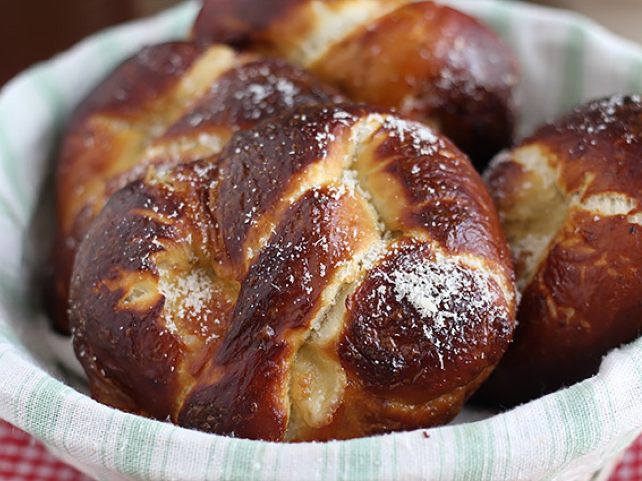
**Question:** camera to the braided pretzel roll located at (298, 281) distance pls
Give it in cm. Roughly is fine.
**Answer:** About 29 cm

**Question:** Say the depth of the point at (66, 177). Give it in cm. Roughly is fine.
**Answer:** About 38 cm

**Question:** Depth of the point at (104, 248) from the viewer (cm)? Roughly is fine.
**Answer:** About 31 cm

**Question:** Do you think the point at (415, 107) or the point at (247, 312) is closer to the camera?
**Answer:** The point at (247, 312)

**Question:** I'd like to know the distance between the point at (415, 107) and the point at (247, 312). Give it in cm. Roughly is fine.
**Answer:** About 11 cm

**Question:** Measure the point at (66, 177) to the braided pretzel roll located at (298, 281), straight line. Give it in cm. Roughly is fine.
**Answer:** About 13 cm

